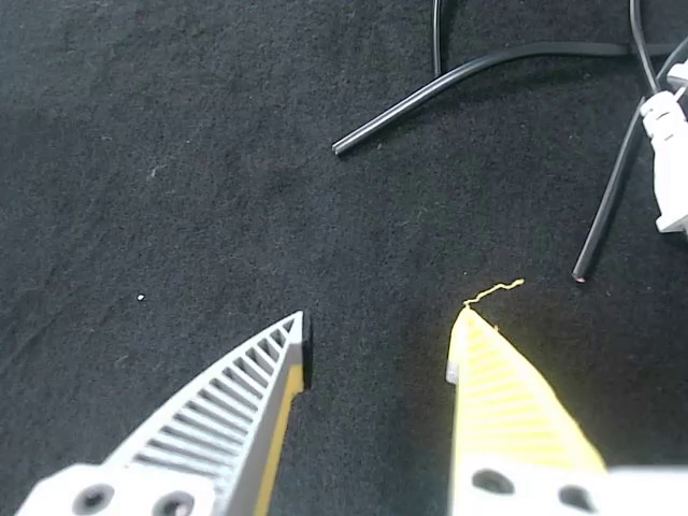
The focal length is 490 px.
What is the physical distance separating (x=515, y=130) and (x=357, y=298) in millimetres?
76

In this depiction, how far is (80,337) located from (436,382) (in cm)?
12.7

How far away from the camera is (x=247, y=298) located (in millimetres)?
167

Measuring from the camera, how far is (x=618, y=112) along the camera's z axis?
15.6cm

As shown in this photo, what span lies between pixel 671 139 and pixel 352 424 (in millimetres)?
123

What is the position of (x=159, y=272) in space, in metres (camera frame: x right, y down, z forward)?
(-0.063, 0.008, 0.178)

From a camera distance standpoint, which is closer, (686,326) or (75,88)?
(686,326)

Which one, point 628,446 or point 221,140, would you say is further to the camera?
point 221,140

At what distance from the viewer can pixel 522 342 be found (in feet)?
0.471

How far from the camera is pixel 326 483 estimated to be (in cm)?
14.6

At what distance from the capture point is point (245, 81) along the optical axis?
19.2 cm

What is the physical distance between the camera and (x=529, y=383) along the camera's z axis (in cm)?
9.9

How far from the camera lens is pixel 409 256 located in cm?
15.8

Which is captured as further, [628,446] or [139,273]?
[139,273]

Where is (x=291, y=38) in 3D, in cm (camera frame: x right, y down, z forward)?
(-1.6, -8.4, 19.3)

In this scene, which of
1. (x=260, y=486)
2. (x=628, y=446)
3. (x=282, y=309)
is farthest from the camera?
(x=282, y=309)

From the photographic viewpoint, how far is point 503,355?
0.358 feet

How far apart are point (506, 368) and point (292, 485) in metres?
0.079

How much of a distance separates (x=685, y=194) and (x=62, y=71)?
0.785 feet

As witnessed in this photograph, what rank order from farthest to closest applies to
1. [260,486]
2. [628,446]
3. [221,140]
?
[221,140] → [628,446] → [260,486]

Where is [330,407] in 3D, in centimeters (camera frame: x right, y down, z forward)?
(-0.1, 4.8, 15.1)

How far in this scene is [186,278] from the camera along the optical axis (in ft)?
0.573

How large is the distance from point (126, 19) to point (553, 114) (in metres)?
0.181
